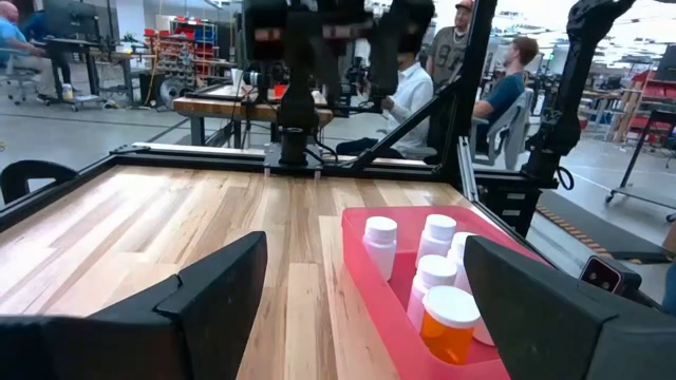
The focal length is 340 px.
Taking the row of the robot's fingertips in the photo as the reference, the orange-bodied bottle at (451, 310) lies below it.
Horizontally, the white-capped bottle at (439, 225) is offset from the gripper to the right.
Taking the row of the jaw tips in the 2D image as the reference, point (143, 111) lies above it.
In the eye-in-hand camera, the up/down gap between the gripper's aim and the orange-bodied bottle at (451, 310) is 128 millimeters down.
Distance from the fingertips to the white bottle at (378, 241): 282 millimeters.
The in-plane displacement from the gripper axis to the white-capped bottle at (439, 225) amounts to 103 millimeters right and 114 millimeters down.
